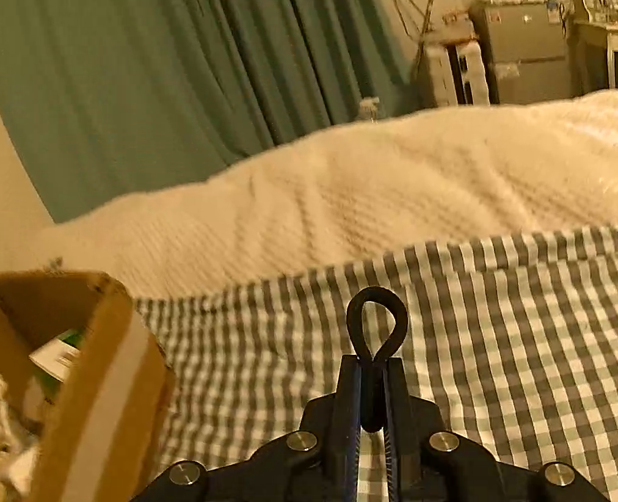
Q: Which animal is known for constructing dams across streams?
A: The beaver is known for constructing dams across streams.
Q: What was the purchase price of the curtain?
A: The photo cannot show that.
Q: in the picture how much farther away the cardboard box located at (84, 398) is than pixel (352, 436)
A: 132 mm.
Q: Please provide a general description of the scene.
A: The photo shows an indoor space with a checkered cloth in the foreground and a cream-colored, textured covering behind it. An open container with some items inside stands at the left, while a dark gripper holds a looped object at the bottom. A curtain and some furniture or appliances are visible in the background.
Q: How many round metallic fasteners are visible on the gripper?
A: There are four round metallic fasteners visible on the gripper.
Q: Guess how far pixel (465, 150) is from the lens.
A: 369 mm.
